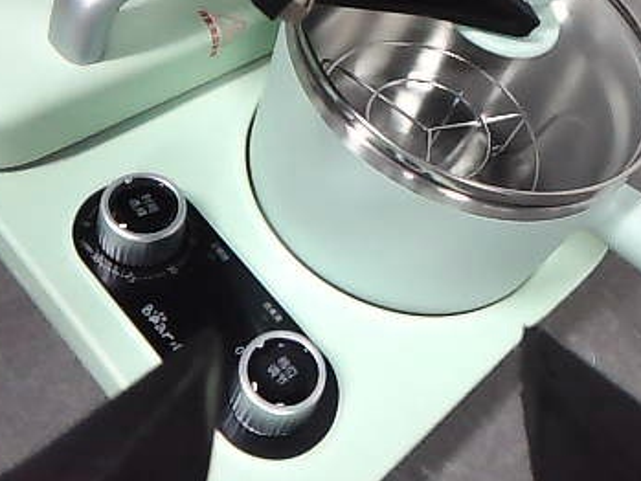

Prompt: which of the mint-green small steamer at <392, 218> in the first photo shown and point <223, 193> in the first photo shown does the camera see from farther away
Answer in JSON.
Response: {"value": "point <223, 193> in the first photo shown"}

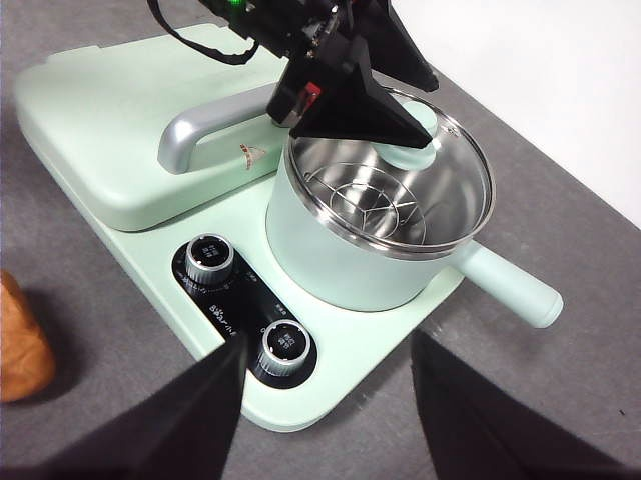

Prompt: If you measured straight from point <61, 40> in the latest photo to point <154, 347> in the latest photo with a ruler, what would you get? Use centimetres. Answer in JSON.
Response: {"value_cm": 39}

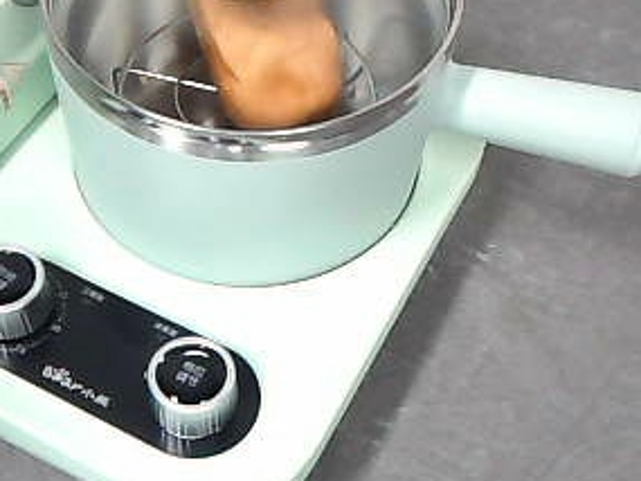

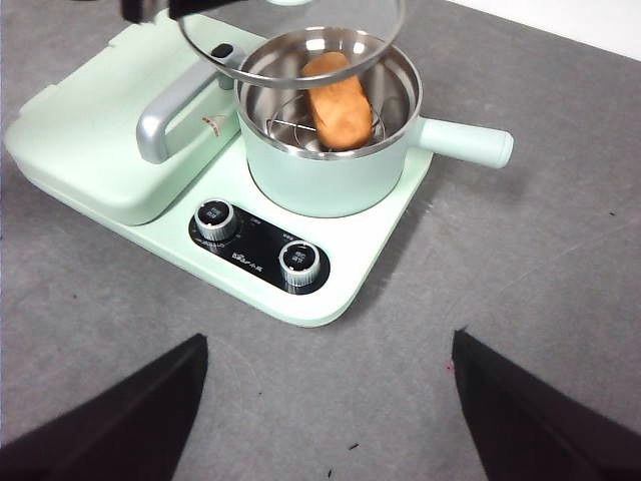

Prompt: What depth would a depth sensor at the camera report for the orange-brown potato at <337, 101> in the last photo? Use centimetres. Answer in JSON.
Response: {"value_cm": 37}

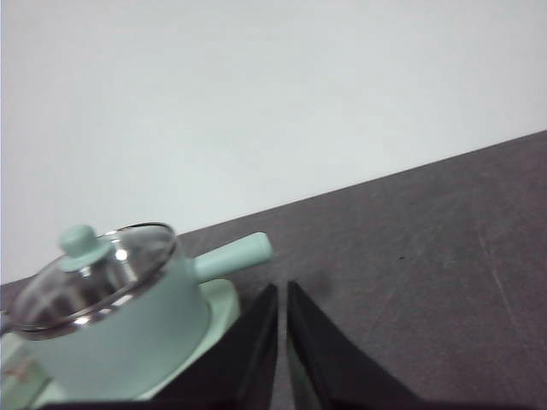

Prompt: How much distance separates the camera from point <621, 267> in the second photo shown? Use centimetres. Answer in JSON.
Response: {"value_cm": 56}

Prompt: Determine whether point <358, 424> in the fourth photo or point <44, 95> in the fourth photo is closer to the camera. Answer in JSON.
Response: {"value": "point <358, 424> in the fourth photo"}

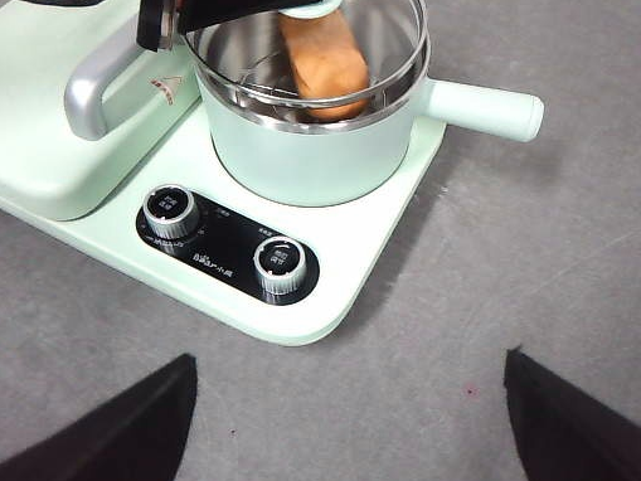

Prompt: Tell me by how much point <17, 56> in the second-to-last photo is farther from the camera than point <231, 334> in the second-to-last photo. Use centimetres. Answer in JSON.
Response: {"value_cm": 62}

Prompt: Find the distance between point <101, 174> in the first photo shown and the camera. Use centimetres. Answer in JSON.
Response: {"value_cm": 35}

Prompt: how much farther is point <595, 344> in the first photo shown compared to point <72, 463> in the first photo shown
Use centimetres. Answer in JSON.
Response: {"value_cm": 35}

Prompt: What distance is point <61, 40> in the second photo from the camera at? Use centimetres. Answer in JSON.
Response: {"value_cm": 51}

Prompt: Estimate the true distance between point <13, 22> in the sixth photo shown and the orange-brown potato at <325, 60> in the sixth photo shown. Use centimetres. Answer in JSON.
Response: {"value_cm": 26}

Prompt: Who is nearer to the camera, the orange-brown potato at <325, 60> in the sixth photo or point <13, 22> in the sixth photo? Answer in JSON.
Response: {"value": "orange-brown potato at <325, 60> in the sixth photo"}

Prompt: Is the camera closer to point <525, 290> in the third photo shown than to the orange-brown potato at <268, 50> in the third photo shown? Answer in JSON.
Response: {"value": false}

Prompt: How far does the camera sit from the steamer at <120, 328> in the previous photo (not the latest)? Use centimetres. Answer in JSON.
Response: {"value_cm": 31}

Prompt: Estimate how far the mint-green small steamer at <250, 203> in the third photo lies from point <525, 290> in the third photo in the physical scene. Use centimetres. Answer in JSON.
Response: {"value_cm": 18}

